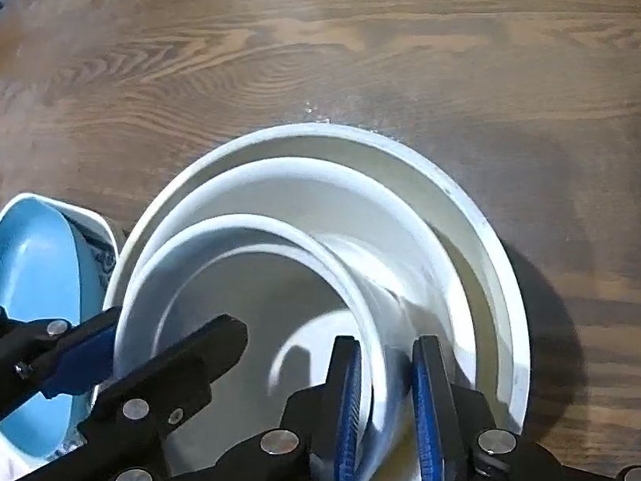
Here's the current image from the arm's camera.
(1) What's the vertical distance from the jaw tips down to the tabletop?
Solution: 0.045 metres
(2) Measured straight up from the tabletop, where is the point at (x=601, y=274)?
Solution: 0.000 metres
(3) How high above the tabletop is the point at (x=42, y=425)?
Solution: 0.015 metres
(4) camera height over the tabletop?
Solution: 0.175 metres
